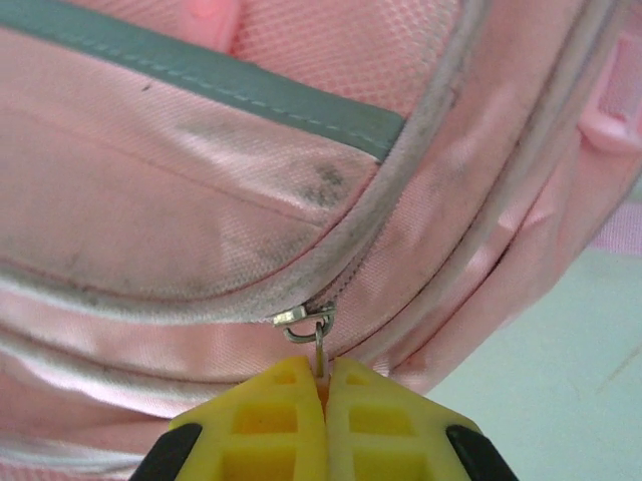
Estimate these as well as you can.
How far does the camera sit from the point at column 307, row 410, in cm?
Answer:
About 6.9 centimeters
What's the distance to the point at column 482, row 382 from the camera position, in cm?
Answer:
About 19.4 centimeters
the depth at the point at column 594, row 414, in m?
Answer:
About 0.190 meters
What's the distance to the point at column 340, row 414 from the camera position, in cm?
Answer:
About 6.7 centimeters
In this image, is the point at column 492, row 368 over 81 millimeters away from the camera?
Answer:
Yep
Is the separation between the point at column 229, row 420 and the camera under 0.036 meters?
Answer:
Nope
